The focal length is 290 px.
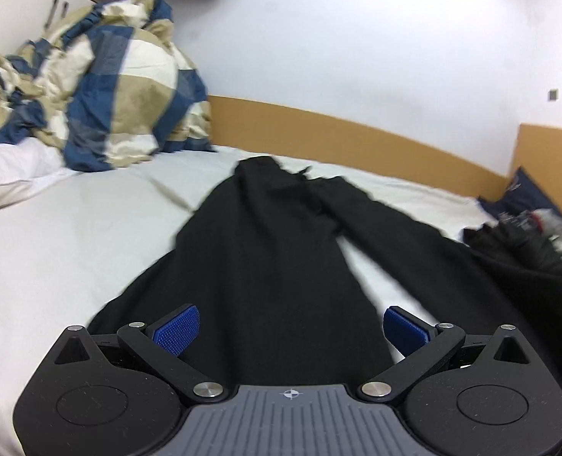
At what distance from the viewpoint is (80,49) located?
50.0 centimetres

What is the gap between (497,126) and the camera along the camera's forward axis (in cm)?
111.1

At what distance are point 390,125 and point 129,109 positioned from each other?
3.443 ft

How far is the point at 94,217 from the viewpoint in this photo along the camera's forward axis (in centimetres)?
33.1

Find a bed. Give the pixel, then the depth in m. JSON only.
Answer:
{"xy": [77, 242], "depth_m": 0.262}

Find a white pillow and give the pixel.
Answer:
(15, 173)

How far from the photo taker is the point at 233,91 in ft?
3.638

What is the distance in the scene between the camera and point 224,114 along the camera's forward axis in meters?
1.128

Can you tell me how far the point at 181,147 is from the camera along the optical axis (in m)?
0.960

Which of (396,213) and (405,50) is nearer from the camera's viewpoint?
(396,213)

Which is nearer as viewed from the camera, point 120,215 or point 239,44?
point 120,215

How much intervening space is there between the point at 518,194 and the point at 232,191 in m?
1.389

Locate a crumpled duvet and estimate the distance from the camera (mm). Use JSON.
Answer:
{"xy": [107, 89], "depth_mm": 583}

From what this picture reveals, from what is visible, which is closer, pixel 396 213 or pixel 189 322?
pixel 189 322

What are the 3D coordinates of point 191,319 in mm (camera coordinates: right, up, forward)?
(-43, -44, 126)

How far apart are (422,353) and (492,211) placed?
4.791 feet

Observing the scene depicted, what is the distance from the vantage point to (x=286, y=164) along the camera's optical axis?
3.526ft

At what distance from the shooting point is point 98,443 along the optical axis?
0.034 metres

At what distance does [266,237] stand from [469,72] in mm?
1426

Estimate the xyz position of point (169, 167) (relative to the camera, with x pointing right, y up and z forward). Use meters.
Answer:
(-0.291, 0.159, 0.688)
